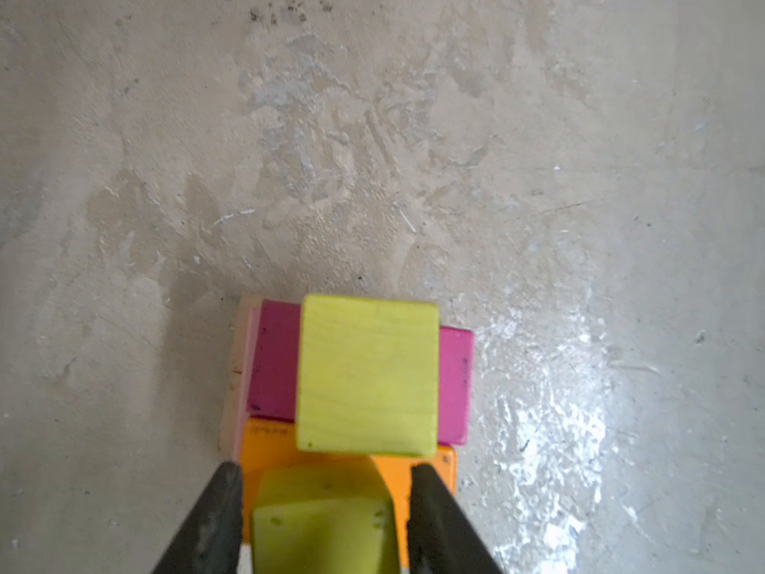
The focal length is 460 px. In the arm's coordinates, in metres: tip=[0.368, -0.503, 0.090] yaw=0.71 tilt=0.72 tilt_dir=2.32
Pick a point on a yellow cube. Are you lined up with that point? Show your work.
Yellow cube: at (326, 551)
Where the gripper would land if lowered vertically: (321, 498)
Offset right in the image ≈ 0.002 m
Offset up in the image ≈ -0.006 m
Image right, in the arm's axes = (cos(yaw), sin(yaw)) = (cos(0.71), sin(0.71)) = (0.758, 0.652)
Image up, in the arm's axes = (-sin(yaw), cos(yaw)) = (-0.652, 0.758)
Move = offset right × image right + offset up × image up = 0.002 × (0.758, 0.652) + (-0.006) × (-0.652, 0.758) = (0.005, -0.003) m
New position = tip + move = (0.368, -0.503) + (0.005, -0.003) = (0.373, -0.506) m
Distance to move = √(0.005² + (-0.003)²) = 0.006 m
Lined up (within 0.02 m)? 0.006 < 0.02, so yes
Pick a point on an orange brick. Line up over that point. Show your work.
Orange brick: at (264, 446)
Where the gripper would land if lowered vertically: (321, 498)
Offset right in the image ≈ -0.016 m
Offset up in the image ≈ 0.004 m
Image right, in the arm's axes = (cos(yaw), sin(yaw)) = (cos(0.71), sin(0.71)) = (0.758, 0.652)
Image up, in the arm's axes = (-sin(yaw), cos(yaw)) = (-0.652, 0.758)
Move = offset right × image right + offset up × image up = -0.016 × (0.758, 0.652) + 0.004 × (-0.652, 0.758) = (-0.015, -0.007) m
New position = tip + move = (0.368, -0.503) + (-0.015, -0.007) = (0.353, -0.510) m
Distance to move = √((-0.015)² + (-0.007)²) = 0.017 m
Lined up already (within 0.02 m)? 0.017 < 0.02, so yes
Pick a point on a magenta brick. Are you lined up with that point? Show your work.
Magenta brick: at (275, 367)
Where the gripper would land if lowered vertically: (321, 498)
Offset right in the image ≈ -0.013 m
Offset up in the image ≈ 0.023 m
Image right, in the arm's axes = (cos(yaw), sin(yaw)) = (cos(0.71), sin(0.71)) = (0.758, 0.652)
Image up, in the arm's axes = (-sin(yaw), cos(yaw)) = (-0.652, 0.758)
Move = offset right × image right + offset up × image up = -0.013 × (0.758, 0.652) + 0.023 × (-0.652, 0.758) = (-0.025, 0.009) m
New position = tip + move = (0.368, -0.503) + (-0.025, 0.009) = (0.343, -0.494) m
Distance to move = √((-0.025)² + 0.009²) = 0.027 m
Lined up (within 0.02 m)? 0.027 ≥ 0.02, so no
